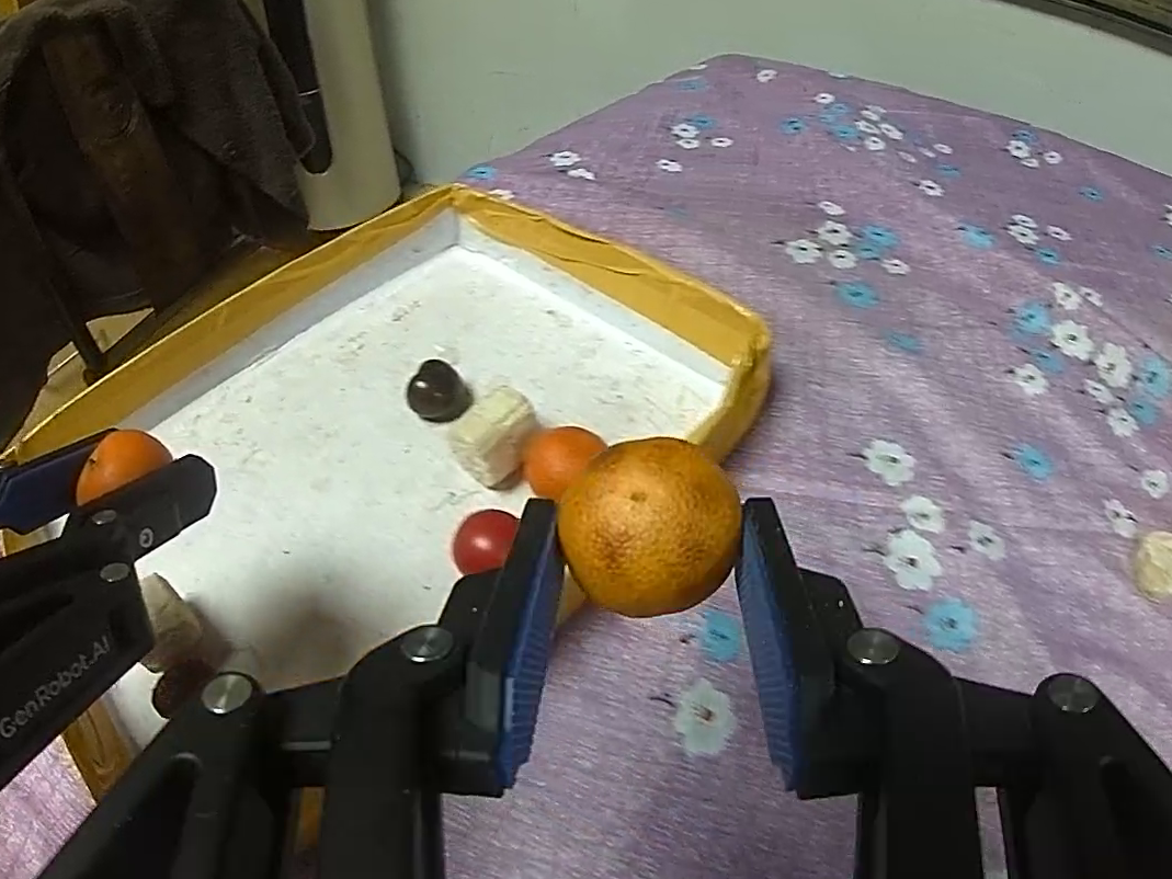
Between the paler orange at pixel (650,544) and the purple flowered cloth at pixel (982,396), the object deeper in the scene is the purple flowered cloth.
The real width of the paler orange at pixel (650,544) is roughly 2.9 centimeters.
